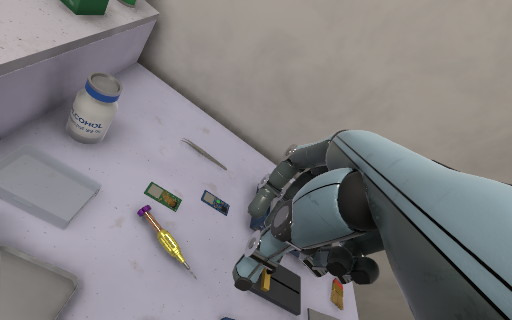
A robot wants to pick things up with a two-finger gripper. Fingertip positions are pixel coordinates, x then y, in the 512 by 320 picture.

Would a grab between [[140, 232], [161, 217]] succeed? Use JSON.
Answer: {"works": true}

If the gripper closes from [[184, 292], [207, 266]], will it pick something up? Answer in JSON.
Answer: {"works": false, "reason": "slips"}

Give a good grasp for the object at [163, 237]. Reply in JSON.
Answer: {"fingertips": [[155, 251], [174, 236]]}

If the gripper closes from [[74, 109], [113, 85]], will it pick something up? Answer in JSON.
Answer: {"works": true}

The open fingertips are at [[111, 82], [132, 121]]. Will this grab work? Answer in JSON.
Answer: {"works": false, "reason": "slips"}

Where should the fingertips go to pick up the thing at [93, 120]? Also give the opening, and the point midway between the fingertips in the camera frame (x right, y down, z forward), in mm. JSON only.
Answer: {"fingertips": [[71, 89], [122, 110]], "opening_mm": 66, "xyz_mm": [-222, -84, 362]}

